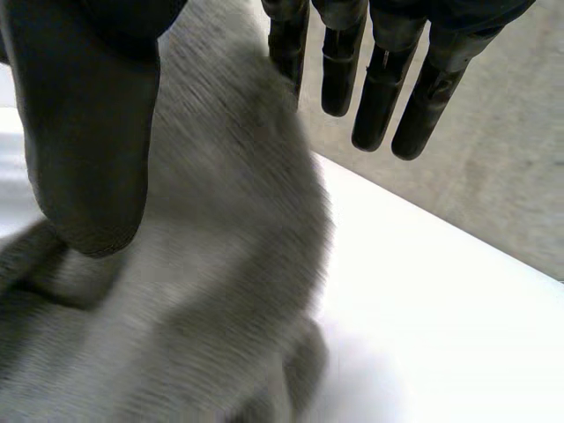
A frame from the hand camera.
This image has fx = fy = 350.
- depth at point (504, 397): 0.29 metres.
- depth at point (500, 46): 0.58 metres.
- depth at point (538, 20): 0.54 metres.
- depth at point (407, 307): 0.37 metres.
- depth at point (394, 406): 0.25 metres.
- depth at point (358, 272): 0.41 metres.
